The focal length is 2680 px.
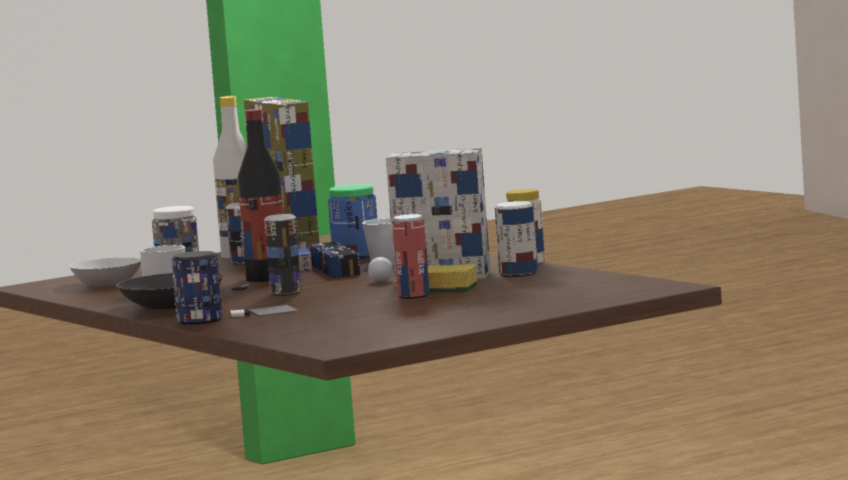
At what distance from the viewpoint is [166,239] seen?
15.851ft

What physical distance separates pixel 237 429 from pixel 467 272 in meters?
2.445

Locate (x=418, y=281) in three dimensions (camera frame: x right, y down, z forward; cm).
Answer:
(-0.9, 6.8, 440.7)

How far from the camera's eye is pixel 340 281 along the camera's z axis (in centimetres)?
466.4

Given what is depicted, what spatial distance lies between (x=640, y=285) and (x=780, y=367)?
9.083 ft

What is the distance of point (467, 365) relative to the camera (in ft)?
24.384

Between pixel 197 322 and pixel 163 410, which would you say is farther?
pixel 163 410

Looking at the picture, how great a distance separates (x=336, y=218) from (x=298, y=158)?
0.543 ft

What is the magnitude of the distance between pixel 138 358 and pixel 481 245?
3521 millimetres

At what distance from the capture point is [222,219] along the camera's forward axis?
199.20 inches

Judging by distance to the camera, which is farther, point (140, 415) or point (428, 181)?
point (140, 415)

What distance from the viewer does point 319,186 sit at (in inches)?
251.36

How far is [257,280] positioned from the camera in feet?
15.516

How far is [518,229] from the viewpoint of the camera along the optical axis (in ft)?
14.923

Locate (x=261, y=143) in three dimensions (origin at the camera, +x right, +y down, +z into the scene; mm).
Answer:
(-286, -170, 4719)

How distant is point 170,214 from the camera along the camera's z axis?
15.835ft

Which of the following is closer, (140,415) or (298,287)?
(298,287)

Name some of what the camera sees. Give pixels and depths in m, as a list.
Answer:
- jar (351, 215): 4.901 m
- bottle (257, 197): 4.706 m
